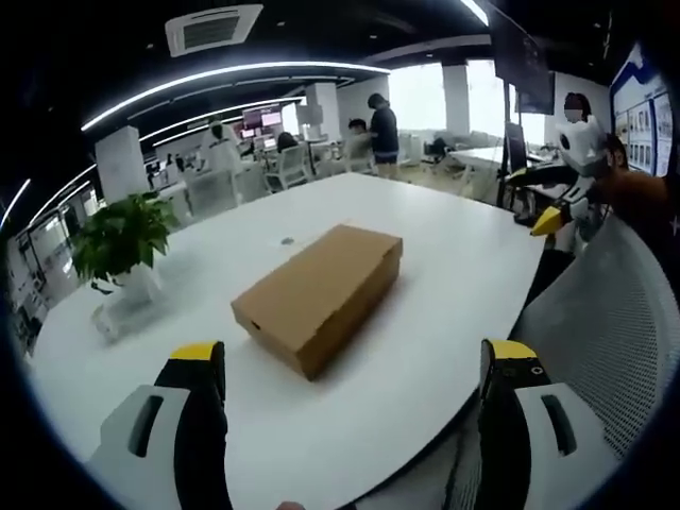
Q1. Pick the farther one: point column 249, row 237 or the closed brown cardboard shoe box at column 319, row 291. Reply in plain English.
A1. Depth comparison of point column 249, row 237 and the closed brown cardboard shoe box at column 319, row 291: the farther is point column 249, row 237.

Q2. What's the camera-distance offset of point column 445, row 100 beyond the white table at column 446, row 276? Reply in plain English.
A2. The range offset of point column 445, row 100 beyond the white table at column 446, row 276 is 139.0 in.

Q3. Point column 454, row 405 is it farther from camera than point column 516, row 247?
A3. No

